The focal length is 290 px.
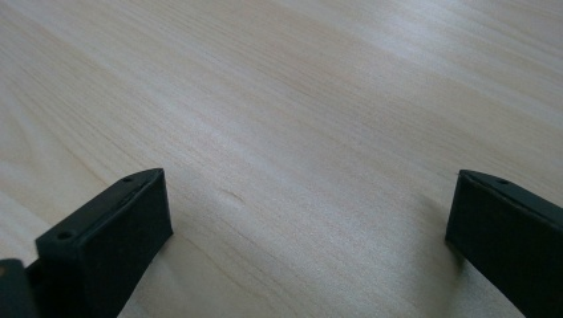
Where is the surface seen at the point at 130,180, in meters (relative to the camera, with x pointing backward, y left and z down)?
(-0.080, 0.042, 0.006)

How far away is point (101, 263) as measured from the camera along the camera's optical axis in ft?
0.202

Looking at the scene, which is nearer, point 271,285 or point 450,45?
point 271,285

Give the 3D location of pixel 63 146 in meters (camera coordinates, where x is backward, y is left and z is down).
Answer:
(-0.142, 0.108, -0.006)

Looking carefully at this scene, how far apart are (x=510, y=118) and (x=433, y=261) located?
0.090 m

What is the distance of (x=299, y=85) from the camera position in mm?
157

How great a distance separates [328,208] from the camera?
129 millimetres

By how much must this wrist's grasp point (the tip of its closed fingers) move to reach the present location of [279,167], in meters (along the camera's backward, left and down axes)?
(-0.025, 0.010, -0.002)

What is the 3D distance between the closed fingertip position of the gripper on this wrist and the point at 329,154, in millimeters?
33

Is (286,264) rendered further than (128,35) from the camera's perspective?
No

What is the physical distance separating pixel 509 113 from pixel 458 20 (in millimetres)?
69

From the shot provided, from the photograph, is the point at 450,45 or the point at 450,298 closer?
the point at 450,298

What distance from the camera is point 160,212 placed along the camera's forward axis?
0.286 feet

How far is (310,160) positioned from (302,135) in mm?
14

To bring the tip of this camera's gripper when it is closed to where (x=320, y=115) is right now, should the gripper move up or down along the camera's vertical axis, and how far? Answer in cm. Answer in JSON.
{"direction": "up", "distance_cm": 2.9}

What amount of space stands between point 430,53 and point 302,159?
10.2cm

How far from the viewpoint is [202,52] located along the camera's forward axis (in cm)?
16.7

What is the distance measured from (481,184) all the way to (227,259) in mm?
94

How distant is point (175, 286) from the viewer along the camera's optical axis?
0.379 feet

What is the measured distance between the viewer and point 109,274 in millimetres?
64

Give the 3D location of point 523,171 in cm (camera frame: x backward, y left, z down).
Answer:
(-13.7, -11.6, 0.6)

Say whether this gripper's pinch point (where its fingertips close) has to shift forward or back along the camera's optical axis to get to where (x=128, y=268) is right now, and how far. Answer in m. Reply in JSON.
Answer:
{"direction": "back", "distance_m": 0.040}

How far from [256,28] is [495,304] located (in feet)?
0.573

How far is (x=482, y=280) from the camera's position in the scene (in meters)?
0.102

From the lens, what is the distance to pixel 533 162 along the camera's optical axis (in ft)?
0.455
